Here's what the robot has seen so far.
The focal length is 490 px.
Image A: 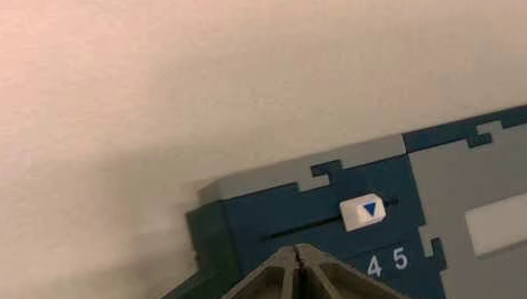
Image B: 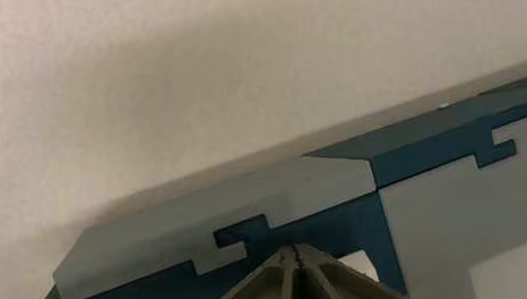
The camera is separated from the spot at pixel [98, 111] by 220 millimetres.
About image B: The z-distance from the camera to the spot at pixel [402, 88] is 253 millimetres.
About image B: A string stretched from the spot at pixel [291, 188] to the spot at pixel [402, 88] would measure 129 millimetres.
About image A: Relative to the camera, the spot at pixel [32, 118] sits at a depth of 293 millimetres.
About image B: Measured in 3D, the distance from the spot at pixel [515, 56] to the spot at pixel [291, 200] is 189 millimetres.
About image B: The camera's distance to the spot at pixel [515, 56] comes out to 269 millimetres.
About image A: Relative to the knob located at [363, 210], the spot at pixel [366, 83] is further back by 122 millimetres.
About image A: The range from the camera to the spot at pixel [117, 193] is 297 millimetres.
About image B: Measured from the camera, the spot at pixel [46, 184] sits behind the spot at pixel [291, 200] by 66 millimetres.
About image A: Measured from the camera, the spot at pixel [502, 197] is 263 millimetres away.
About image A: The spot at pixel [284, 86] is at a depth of 336 millimetres.
